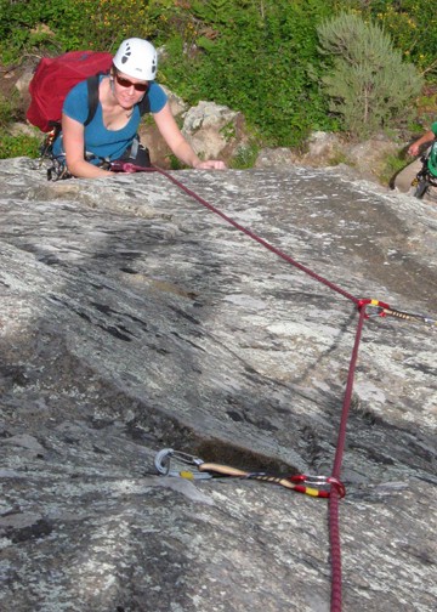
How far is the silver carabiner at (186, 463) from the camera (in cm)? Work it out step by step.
Endpoints: (154, 466), (211, 475)
Real size ≈ 13.8 cm
Apparent size = sqrt((211 - 154)^2 + (475 - 466)^2) = 58 px
Focal length ≈ 1040 px
Distance from the camera = focal length * real size / apparent size = 1040 * 13.8 / 58 = 247.4 cm
